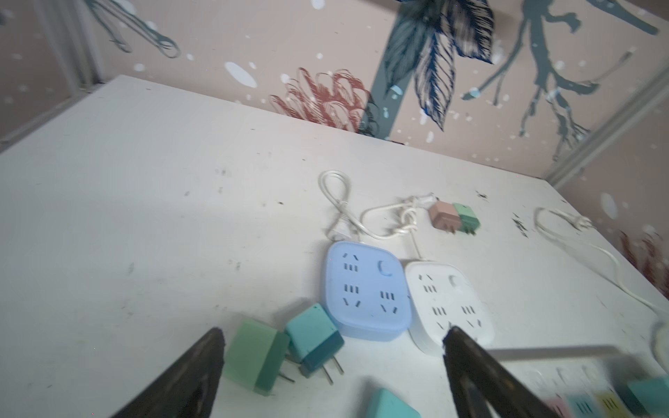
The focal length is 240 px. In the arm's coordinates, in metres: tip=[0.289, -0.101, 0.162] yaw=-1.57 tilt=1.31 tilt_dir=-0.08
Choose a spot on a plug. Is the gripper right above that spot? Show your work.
Plug: at (317, 341)
Spot straight below the gripper: (277, 412)
Gap right in the picture ≈ 0.024 m
Gap up in the picture ≈ 0.042 m
Picture right, in the arm's axes = (cos(yaw), sin(yaw)) = (cos(-1.57), sin(-1.57)) = (0.001, -1.000)
Picture up, in the arm's axes = (-sin(yaw), cos(yaw)) = (1.000, 0.001)
Move = gap right * picture right + gap up * picture up = 0.024 * (0.001, -1.000) + 0.042 * (1.000, 0.001) = (0.042, -0.024) m
Goal = tip + move = (0.289, -0.101) + (0.042, -0.024) = (0.331, -0.125) m
Distance to move = sqrt(0.042^2 + (-0.024)^2) = 0.048 m
Lined up (within 0.02 m)? 0.048 >= 0.02, so no
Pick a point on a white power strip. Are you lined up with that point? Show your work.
White power strip: at (447, 303)
Spot straight below the gripper: (277, 412)
Gap right in the picture ≈ 0.178 m
Gap up in the picture ≈ 0.093 m
Picture right, in the arm's axes = (cos(yaw), sin(yaw)) = (cos(-1.57), sin(-1.57)) = (0.001, -1.000)
Picture up, in the arm's axes = (-sin(yaw), cos(yaw)) = (1.000, 0.001)
Move = gap right * picture right + gap up * picture up = 0.178 * (0.001, -1.000) + 0.093 * (1.000, 0.001) = (0.093, -0.178) m
Goal = tip + move = (0.289, -0.101) + (0.093, -0.178) = (0.382, -0.279) m
Distance to move = sqrt(0.093^2 + (-0.178)^2) = 0.201 m
Lined up (within 0.02 m)? 0.201 >= 0.02, so no
